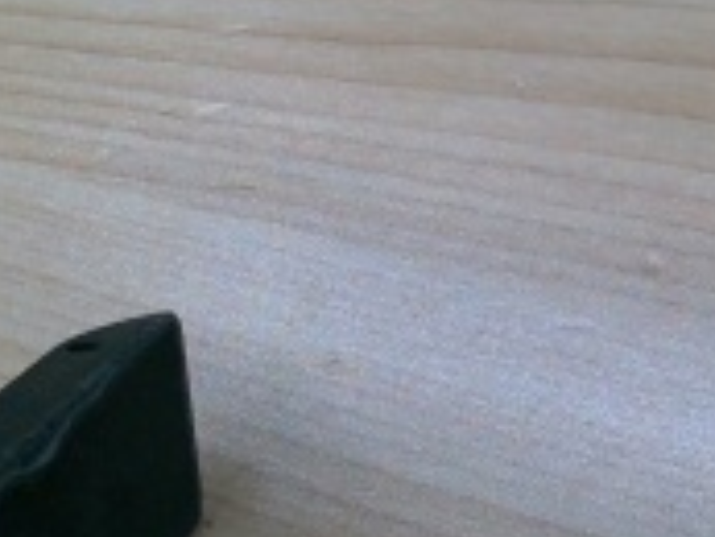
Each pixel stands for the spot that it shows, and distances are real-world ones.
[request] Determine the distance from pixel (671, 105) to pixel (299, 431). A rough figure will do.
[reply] ~7 cm.
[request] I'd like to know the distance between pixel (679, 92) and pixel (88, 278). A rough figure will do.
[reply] ~8 cm.
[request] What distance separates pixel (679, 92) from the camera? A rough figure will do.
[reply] ~12 cm.
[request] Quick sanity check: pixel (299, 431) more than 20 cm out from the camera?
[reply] No.
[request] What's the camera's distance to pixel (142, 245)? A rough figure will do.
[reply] ~12 cm.
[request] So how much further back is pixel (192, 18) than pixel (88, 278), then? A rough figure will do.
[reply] ~2 cm.
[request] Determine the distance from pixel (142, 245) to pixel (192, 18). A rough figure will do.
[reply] ~4 cm.
